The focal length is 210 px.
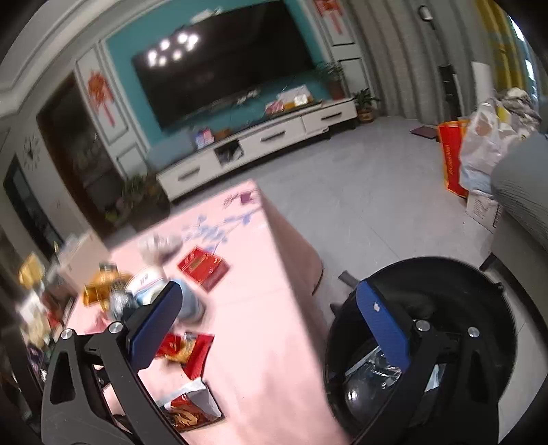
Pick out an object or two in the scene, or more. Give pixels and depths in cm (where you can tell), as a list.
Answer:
- grey sofa [524,192]
- black trash bin [480,284]
- white TV cabinet [260,144]: 178.2 cm
- red packet [202,267]: 31.7 cm

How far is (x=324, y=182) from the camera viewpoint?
49.82 inches

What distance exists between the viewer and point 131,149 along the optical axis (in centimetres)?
176.9

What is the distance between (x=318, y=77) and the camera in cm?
177.8

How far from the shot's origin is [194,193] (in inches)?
77.84

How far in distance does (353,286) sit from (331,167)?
3.423 feet

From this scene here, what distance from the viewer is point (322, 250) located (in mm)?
843

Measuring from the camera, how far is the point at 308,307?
30.4 centimetres

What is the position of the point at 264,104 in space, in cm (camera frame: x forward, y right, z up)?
(184.7, -7.0, 116.1)

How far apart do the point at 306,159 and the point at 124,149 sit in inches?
73.63

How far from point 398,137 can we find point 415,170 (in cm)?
61.8

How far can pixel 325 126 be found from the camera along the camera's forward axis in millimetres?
1800

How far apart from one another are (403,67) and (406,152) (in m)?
1.111

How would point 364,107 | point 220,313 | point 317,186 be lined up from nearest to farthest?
point 220,313
point 317,186
point 364,107

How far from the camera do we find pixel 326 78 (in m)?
1.756

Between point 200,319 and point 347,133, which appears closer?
point 200,319

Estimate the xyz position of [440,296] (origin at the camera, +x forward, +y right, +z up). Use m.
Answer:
(0.199, 0.225, -0.099)

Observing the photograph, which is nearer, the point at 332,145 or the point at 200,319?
the point at 200,319
